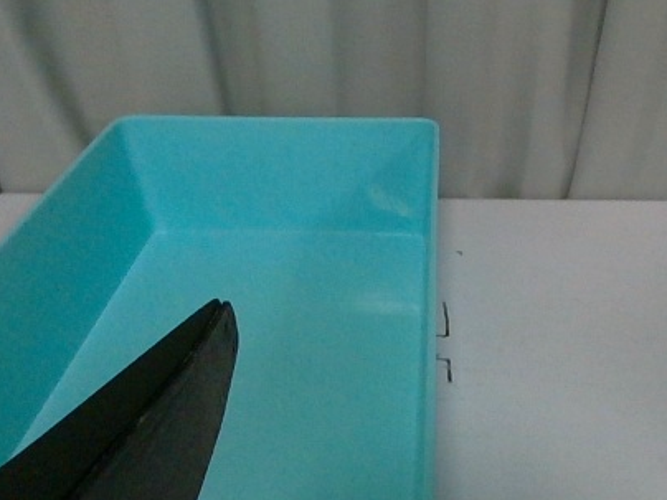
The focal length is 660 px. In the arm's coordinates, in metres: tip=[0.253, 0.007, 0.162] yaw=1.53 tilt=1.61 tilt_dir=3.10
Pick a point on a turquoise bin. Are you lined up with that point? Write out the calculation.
Turquoise bin: pixel (298, 221)
Where the gripper would land if lowered vertically: below the picture
Gap right in the picture ≈ -0.110 m
Gap up in the picture ≈ 0.365 m
Picture right, in the arm's axes = (cos(yaw), sin(yaw)) = (cos(1.53), sin(1.53)) = (0.041, 0.999)
Picture up, in the arm's axes = (-sin(yaw), cos(yaw)) = (-0.999, 0.041)
Move = gap right × picture right + gap up × picture up = -0.110 × (0.041, 0.999) + 0.365 × (-0.999, 0.041) = (-0.369, -0.095) m
Goal = tip + move = (0.253, 0.007) + (-0.369, -0.095) = (-0.116, -0.088) m
Length of the move = √((-0.369)² + (-0.095)²) = 0.381 m
Lined up (within 0.02 m)? 0.381 ≥ 0.02, so no
